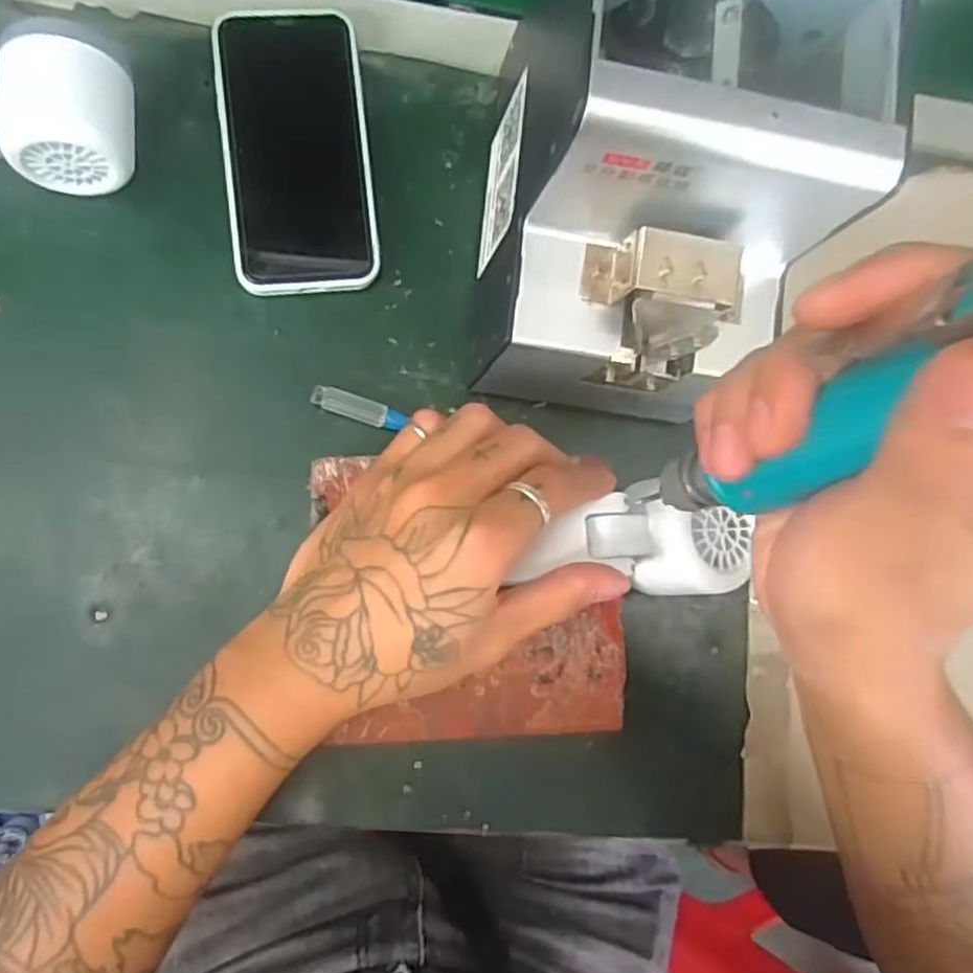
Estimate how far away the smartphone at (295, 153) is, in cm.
36.9
